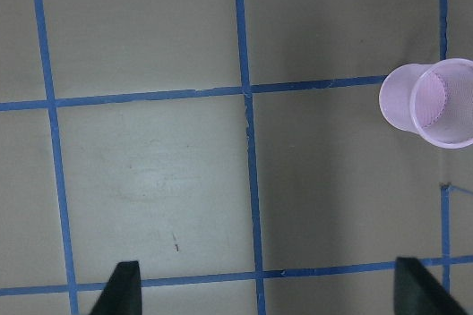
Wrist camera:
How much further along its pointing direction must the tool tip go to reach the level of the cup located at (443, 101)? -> About 35.8 centimetres.
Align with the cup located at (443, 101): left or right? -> Right.
